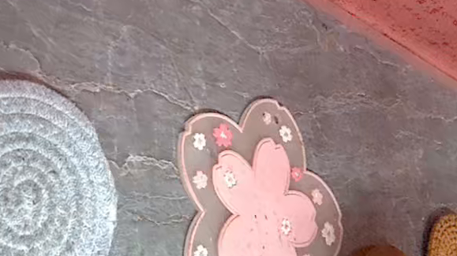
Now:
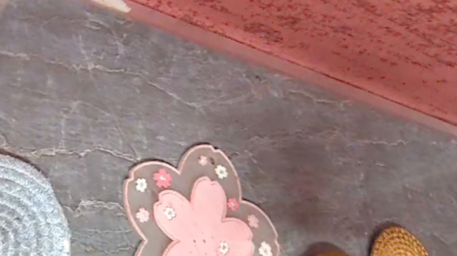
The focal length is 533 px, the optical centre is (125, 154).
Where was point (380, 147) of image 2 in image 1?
[438, 123]
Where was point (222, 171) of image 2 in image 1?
[286, 133]
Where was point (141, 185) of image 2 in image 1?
[199, 142]
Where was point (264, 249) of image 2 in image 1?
[327, 231]
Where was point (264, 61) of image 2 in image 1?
[330, 8]
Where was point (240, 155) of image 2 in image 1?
[304, 116]
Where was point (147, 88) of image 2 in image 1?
[208, 21]
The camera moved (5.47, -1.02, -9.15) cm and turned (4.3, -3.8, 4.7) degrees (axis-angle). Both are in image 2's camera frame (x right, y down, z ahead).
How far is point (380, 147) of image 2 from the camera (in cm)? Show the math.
Same point in image 1: (438, 123)
Lens distortion: small
With the camera's turn undone = (438, 123) rotated by (-4.3, 3.8, -4.7) degrees = (484, 135)
Shift in x = 484 - 380 = 104 px
Pixels from centre = 484 - 125 = 359 px
Depth = (focal length * move right - pixels from centre * move ahead) / shift = (533 * 5.47 - 359 * (-9.15)) / 104 = (2915.51 - (-3284.85)) / 104 = 6200.36 / 104 = 59.6 cm
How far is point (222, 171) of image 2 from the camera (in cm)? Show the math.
Same point in image 1: (286, 133)
Lens distortion: small
With the camera's turn undone = (286, 133) rotated by (-4.3, 3.8, -4.7) degrees = (325, 158)
Shift in x = 325 - 222 = 103 px
Pixels from centre = 325 - 125 = 200 px
Depth = (focal length * move right - pixels from centre * move ahead) / shift = (533 * 5.47 - 200 * (-9.15)) / 103 = (2915.51 - (-1830)) / 103 = 4745.51 / 103 = 46.1 cm
